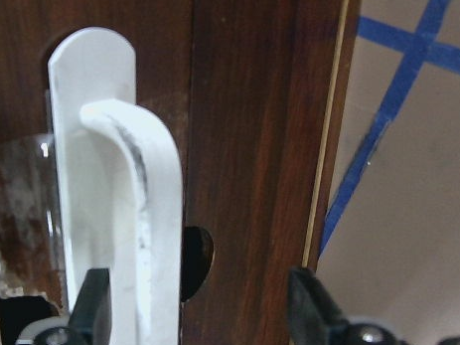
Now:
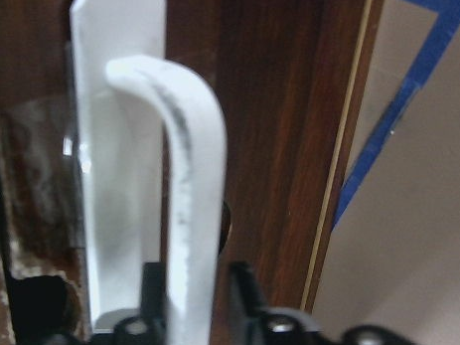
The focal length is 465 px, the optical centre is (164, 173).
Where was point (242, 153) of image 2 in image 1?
[222, 185]
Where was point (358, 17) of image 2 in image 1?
[329, 58]
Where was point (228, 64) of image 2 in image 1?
[202, 104]
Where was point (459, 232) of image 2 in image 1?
[435, 258]
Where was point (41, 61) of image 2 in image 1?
[27, 108]
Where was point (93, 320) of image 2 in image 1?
hidden
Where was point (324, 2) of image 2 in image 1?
[294, 46]
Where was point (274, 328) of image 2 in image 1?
on the gripper
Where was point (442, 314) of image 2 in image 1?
[425, 339]
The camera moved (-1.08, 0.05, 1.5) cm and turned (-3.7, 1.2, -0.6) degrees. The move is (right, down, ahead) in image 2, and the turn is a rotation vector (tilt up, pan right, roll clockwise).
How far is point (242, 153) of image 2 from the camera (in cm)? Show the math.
Match in image 1: (222, 185)
Lens distortion: small
Without the rotation = (222, 185) rotated by (3.7, -1.2, 0.6) degrees = (212, 156)
Parallax in x = 212 - 242 = -30 px
Pixels from centre = 212 - 164 = 48 px
Depth = (focal length · move right - pixels from centre · move ahead) / parallax = (465 · (-1.08) - 48 · 1.5) / (-30) = (-502.2 - 72) / (-30) = -574.2 / (-30) = 19.1 cm
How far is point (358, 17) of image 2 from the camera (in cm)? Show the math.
Match in image 1: (329, 58)
Lens distortion: small
Without the rotation = (329, 58) rotated by (3.7, -1.2, 0.6) degrees = (322, 28)
Parallax in x = 322 - 358 = -36 px
Pixels from centre = 322 - 164 = 158 px
Depth = (focal length · move right - pixels from centre · move ahead) / parallax = (465 · (-1.08) - 158 · 1.5) / (-36) = (-502.2 - 237) / (-36) = -739.2 / (-36) = 20.5 cm
